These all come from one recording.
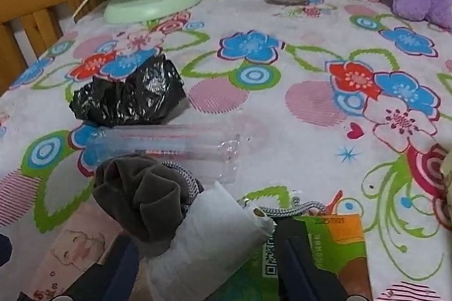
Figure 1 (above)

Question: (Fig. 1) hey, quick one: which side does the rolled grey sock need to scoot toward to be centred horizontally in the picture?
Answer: right

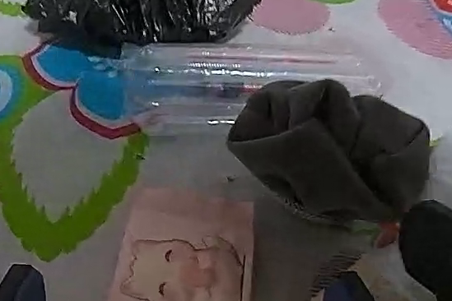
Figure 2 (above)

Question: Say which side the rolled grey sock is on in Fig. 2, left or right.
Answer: right

